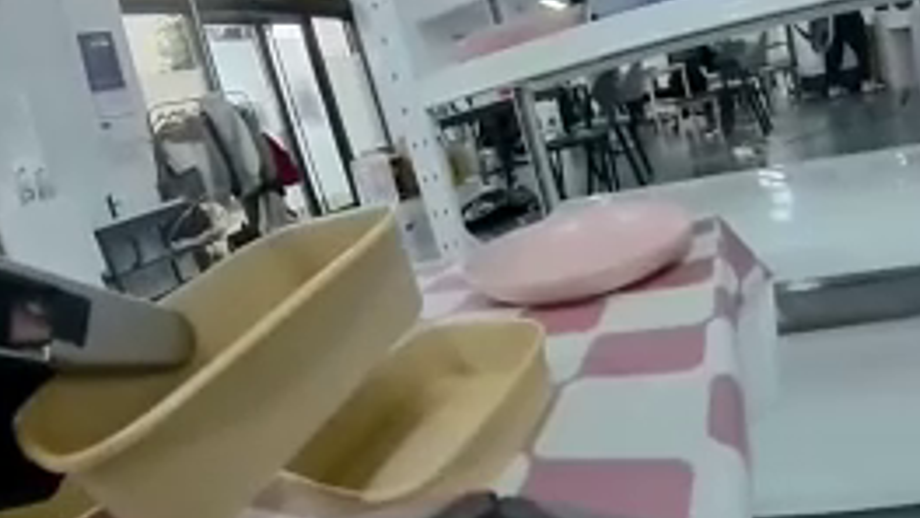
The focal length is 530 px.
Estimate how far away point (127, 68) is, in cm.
323.2
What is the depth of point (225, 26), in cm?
432.9
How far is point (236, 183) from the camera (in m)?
3.746
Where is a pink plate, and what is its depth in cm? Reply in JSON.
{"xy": [589, 253], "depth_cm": 56.4}
